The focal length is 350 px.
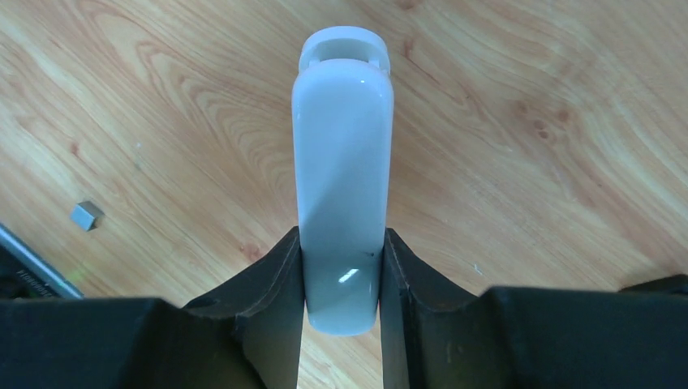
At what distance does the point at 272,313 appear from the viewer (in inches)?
3.19

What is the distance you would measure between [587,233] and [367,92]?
14.4 cm

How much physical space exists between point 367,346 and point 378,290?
0.099 m

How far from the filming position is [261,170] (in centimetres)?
19.5

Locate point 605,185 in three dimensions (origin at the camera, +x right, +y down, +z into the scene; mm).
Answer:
(125, -3, 163)

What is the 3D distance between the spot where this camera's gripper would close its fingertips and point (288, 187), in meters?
0.054

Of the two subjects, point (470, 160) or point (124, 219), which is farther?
point (124, 219)

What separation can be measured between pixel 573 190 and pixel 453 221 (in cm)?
5.8

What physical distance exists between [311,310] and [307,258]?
0.85 inches

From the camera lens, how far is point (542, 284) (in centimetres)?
17.9

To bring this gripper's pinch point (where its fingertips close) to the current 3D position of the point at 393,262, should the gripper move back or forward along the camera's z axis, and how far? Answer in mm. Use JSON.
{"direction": "back", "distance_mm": 49}

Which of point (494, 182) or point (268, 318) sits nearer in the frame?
point (268, 318)

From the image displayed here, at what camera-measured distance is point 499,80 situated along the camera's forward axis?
0.529ft

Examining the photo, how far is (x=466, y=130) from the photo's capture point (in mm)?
169

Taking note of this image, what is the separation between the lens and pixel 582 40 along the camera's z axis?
151mm

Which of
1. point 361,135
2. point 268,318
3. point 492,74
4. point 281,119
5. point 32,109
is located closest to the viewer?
point 268,318

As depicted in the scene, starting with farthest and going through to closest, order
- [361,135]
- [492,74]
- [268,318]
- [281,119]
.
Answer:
[281,119], [492,74], [361,135], [268,318]

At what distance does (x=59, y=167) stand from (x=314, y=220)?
20.5 centimetres

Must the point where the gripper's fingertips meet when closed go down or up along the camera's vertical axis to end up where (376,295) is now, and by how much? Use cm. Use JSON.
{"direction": "down", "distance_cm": 1.9}

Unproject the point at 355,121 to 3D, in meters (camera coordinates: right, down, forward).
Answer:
(0.004, -0.020, 0.097)

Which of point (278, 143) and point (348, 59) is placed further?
point (278, 143)

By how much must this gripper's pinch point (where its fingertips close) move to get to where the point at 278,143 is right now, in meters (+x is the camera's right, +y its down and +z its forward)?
(-0.028, -0.044, 0.040)

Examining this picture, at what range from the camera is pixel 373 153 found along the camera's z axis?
101 mm

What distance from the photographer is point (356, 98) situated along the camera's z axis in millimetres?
94

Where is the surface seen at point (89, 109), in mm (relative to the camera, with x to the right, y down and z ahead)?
(-151, -50, 207)

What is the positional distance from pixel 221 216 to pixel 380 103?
0.144 m

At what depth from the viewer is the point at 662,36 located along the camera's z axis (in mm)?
145
